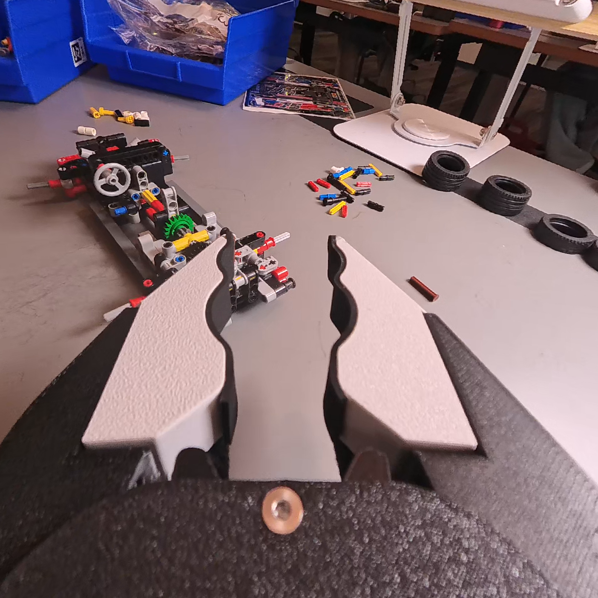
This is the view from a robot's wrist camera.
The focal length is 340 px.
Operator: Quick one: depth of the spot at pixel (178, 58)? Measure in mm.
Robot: 410 millimeters.
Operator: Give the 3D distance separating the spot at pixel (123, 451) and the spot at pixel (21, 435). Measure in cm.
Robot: 2.0 centimeters.
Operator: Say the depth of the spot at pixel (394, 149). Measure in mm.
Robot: 409 millimeters.
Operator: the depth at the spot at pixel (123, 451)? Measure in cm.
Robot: 6.2 centimeters.
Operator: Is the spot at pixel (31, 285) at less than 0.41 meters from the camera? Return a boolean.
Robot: True
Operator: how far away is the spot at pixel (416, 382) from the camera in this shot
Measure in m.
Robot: 0.077 meters.
